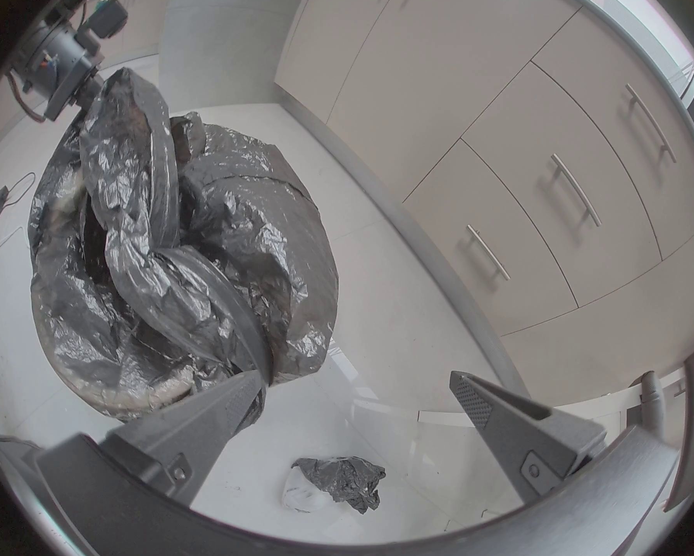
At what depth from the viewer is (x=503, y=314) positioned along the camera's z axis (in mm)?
421

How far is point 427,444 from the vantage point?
1.193 ft

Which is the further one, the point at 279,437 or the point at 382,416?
the point at 382,416

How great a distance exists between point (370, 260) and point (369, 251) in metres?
0.030

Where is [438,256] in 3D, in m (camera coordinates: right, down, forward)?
(0.262, -0.062, 0.539)

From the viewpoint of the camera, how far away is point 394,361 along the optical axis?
1.406 ft

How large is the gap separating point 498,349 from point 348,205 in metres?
0.643

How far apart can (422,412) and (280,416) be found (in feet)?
1.014

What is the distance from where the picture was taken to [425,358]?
46.5 cm

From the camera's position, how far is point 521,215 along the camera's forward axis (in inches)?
12.24

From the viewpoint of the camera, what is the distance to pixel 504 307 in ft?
1.355

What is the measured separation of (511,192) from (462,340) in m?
0.437

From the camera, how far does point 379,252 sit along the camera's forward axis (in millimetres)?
552

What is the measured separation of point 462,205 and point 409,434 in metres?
0.526

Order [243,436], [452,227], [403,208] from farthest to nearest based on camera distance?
[403,208], [452,227], [243,436]

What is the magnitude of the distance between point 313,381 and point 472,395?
13.07 inches

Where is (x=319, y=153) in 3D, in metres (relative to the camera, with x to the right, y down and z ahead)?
(-0.100, -0.448, 0.648)

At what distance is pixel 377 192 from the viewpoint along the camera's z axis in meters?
0.605

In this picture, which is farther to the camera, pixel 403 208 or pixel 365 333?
pixel 403 208

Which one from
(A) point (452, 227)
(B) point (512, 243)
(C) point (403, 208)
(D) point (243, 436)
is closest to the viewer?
(D) point (243, 436)

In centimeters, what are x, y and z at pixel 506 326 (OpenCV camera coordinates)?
(41.6, 12.9, 42.5)

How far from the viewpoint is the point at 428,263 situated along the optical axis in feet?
1.940

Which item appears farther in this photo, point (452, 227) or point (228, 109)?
point (228, 109)
